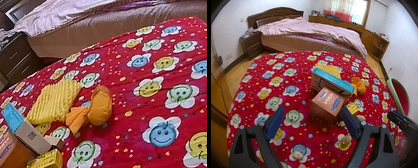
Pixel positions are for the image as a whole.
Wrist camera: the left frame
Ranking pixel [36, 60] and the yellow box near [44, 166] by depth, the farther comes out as pixel [36, 60].
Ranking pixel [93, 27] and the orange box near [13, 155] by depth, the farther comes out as pixel [93, 27].
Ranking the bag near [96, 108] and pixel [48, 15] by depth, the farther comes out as pixel [48, 15].
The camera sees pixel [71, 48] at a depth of 145.6 cm.
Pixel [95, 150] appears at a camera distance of 20.0 cm.
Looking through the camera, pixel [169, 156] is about 15.5 cm away.
